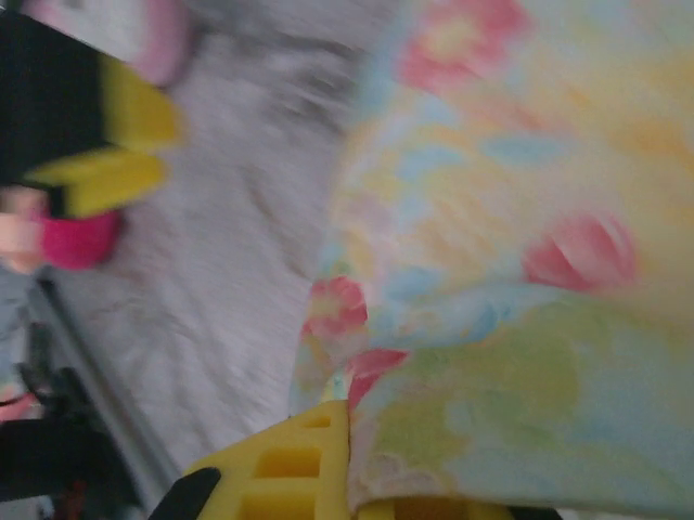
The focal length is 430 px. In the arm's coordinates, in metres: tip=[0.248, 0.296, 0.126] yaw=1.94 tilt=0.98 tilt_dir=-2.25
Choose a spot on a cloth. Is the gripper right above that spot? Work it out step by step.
Cloth: pixel (473, 222)
Going straight down, the gripper lands at: (514, 415)
Offset right in the image ≈ 0.017 m, after correcting for the viewing angle (in raw pixels, the point is left of the landing spot)
Offset up in the image ≈ 0.061 m
Image right, in the arm's axes = (cos(yaw), sin(yaw)) = (cos(1.94), sin(1.94)) = (-0.361, 0.933)
Image up, in the arm's axes = (-sin(yaw), cos(yaw)) = (-0.933, -0.361)
Move = offset right × image right + offset up × image up = 0.017 × (-0.361, 0.933) + 0.061 × (-0.933, -0.361) = (-0.063, -0.006) m
Target = tip + move = (0.248, 0.296) + (-0.063, -0.006) = (0.185, 0.290) m
Length of the move = √((-0.063)² + (-0.006)²) = 0.063 m
Lined up (within 0.02 m)? 0.063 ≥ 0.02, so no
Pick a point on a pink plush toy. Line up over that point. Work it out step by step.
Pink plush toy: pixel (145, 33)
Going straight down, the gripper lands at: (514, 415)
Offset right in the image ≈ -0.264 m
Offset up in the image ≈ 0.341 m
Image right, in the arm's axes = (cos(yaw), sin(yaw)) = (cos(1.94), sin(1.94)) = (-0.361, 0.933)
Image up, in the arm's axes = (-sin(yaw), cos(yaw)) = (-0.933, -0.361)
Move = offset right × image right + offset up × image up = -0.264 × (-0.361, 0.933) + 0.341 × (-0.933, -0.361) = (-0.223, -0.369) m
Target = tip + move = (0.248, 0.296) + (-0.223, -0.369) = (0.025, -0.073) m
Length of the move = √((-0.223)² + (-0.369)²) = 0.431 m
Lined up already (within 0.02 m)? 0.431 ≥ 0.02, so no
